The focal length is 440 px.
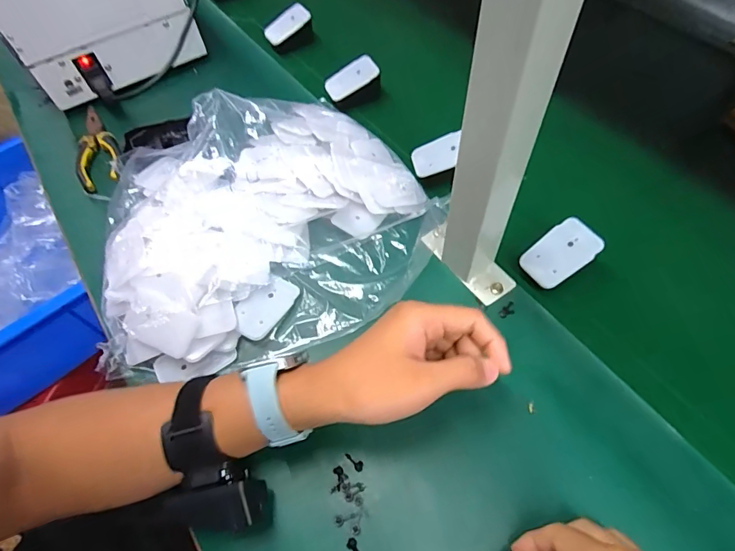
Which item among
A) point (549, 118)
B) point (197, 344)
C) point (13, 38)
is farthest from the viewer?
point (549, 118)

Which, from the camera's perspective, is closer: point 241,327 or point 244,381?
point 244,381

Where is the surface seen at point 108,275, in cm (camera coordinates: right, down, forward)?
(-23.9, 0.0, 40.9)

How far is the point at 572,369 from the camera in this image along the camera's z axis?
38.3cm

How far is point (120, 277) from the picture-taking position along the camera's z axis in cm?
40.4

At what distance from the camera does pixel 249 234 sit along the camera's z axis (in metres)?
0.42

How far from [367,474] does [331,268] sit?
0.637 feet

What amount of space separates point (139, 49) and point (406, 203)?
42.4 centimetres

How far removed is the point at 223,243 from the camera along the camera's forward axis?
0.41 m

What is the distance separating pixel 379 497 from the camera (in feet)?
1.11

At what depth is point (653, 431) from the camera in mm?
344

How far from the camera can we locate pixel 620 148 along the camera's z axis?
26.06 inches

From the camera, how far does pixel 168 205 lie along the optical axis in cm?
42.7

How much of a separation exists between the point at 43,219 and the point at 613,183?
0.88 metres

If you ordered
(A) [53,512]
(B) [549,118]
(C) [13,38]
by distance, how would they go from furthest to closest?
(B) [549,118]
(C) [13,38]
(A) [53,512]

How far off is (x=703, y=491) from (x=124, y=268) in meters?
0.50

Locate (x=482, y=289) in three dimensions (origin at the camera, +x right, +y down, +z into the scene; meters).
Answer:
(0.110, 0.014, 0.425)

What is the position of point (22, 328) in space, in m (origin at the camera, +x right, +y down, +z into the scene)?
(-0.453, 0.070, 0.582)

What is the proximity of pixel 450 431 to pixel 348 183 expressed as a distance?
258 millimetres

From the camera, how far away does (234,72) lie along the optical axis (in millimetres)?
655

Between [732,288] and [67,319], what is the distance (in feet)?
3.08

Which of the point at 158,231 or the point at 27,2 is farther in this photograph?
the point at 27,2

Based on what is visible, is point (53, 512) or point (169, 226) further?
point (169, 226)
